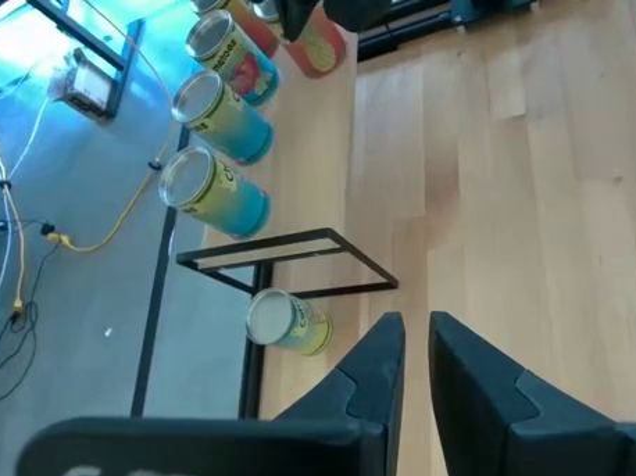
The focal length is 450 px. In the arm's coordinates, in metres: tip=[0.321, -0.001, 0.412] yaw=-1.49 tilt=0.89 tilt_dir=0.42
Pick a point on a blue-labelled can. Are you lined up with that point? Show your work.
Blue-labelled can: at (211, 110)
Going straight down, the gripper lands at: (541, 448)
Error right in the image ≈ -0.264 m
Error up in the image ≈ 0.324 m
Image right, in the arm's axes = (cos(yaw), sin(yaw)) = (cos(-1.49), sin(-1.49)) = (0.081, -0.997)
Image up, in the arm's axes = (-sin(yaw), cos(yaw)) = (0.997, 0.081)
Move = error right × image right + error up × image up = -0.264 × (0.081, -0.997) + 0.324 × (0.997, 0.081) = (0.302, 0.289) m
New position = tip + move = (0.321, -0.001) + (0.302, 0.289) = (0.623, 0.288) m
Distance to move = √(0.302² + 0.289²) = 0.418 m
Lined up (within 0.02 m)? 0.418 ≥ 0.02, so no
